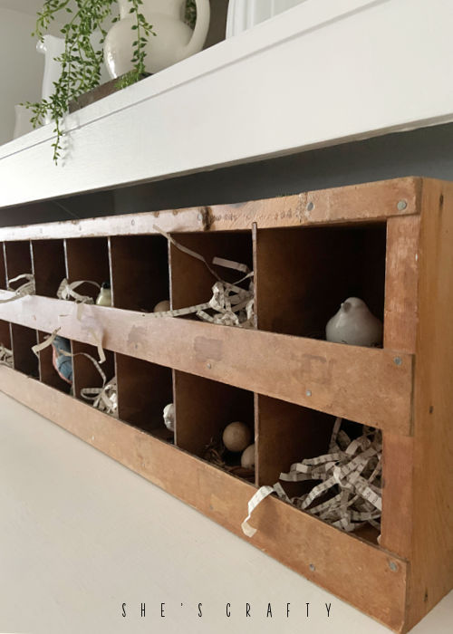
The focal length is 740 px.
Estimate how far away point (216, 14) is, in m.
0.862
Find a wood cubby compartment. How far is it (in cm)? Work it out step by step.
Pixel: (296, 445)
Opposite edges: (256, 394), (376, 542)
Size in the image = √((376 - 256)² + (542 - 394)²) = 191 px
Actual size ≈ 16.3 cm
Depth = focal length × actual size / size in the image = 740 × 16.3 / 191 = 63.2 cm
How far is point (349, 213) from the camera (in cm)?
52.6
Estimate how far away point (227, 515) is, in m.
0.641
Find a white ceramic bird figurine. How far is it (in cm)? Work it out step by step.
Pixel: (354, 325)
Opposite edges: (329, 320), (382, 331)
Size in the image = √((382 - 329)² + (331 - 320)²) = 54 px
Actual size ≈ 4.3 cm
Depth = focal length × actual size / size in the image = 740 × 4.3 / 54 = 58.9 cm
